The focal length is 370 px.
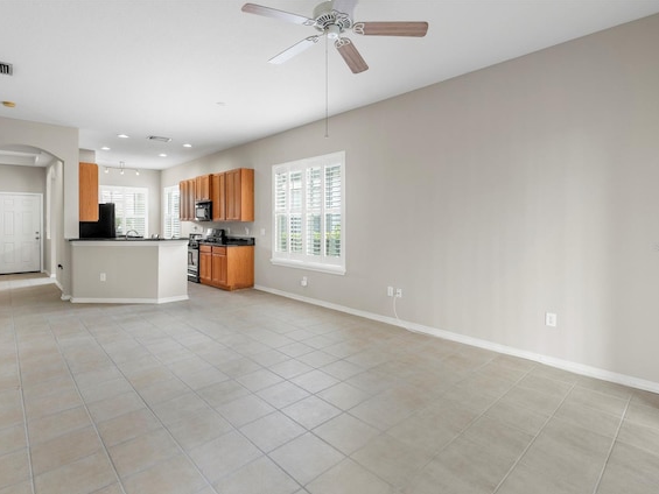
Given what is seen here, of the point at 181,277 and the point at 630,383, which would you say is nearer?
the point at 630,383

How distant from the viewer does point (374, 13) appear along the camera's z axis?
2858 mm

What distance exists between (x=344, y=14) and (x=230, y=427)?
2.72 meters

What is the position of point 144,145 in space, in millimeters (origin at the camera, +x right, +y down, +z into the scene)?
(-3808, -2094, 7413)

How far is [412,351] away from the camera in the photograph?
147 inches

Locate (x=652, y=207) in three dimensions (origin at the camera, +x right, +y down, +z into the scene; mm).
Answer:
(2514, -304, 2898)

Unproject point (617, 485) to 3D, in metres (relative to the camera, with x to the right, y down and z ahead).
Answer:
(1.45, 1.20, 1.87)

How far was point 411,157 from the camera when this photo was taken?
177 inches

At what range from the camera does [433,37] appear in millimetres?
3210

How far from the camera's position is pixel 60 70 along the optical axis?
381cm

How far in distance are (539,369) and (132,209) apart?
413 inches

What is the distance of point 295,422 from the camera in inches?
93.5

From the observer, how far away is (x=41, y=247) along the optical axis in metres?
9.07

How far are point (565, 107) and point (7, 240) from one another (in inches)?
445

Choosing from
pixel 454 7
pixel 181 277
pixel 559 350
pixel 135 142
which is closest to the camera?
pixel 454 7

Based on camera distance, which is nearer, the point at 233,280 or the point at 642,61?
the point at 642,61

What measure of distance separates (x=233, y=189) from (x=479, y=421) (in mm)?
6087

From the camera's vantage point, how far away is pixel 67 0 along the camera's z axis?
8.63 feet

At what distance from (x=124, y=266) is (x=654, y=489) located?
6.35 m

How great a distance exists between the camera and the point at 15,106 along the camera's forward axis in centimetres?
491

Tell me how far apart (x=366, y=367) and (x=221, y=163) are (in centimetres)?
625

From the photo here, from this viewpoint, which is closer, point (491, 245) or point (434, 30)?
point (434, 30)

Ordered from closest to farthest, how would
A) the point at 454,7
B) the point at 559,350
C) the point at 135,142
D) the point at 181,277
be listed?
the point at 454,7 → the point at 559,350 → the point at 181,277 → the point at 135,142
